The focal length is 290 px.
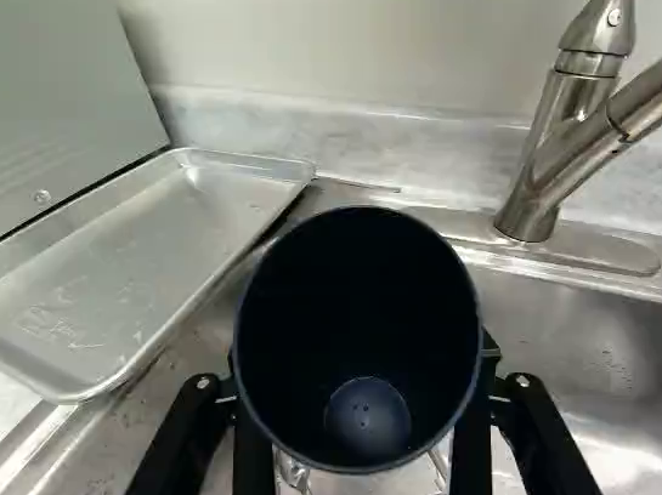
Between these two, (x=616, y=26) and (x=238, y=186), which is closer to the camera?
(x=616, y=26)

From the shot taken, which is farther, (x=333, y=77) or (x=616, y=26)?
(x=333, y=77)

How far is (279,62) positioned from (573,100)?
328 millimetres

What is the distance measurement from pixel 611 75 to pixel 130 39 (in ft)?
1.859

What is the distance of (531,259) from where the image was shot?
0.868 feet

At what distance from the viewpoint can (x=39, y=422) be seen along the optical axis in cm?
19.5

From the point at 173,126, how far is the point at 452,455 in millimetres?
534

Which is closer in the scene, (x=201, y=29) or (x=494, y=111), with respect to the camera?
(x=494, y=111)

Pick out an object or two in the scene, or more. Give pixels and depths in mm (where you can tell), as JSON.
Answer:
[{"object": "tray", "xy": [112, 279], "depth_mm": 287}, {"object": "dark cup", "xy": [355, 290]}]

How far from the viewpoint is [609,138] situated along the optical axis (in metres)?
0.162

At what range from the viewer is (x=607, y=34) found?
0.552 ft

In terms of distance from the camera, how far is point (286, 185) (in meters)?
0.396

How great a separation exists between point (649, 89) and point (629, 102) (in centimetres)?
1.2

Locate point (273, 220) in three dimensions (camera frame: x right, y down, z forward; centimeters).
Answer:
(-5.9, -2.9, 31.4)

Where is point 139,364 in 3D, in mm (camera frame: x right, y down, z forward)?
(-118, 73, 192)

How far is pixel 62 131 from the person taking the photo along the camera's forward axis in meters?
0.329

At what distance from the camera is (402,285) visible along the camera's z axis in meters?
0.134

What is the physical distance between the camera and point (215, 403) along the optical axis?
119 mm
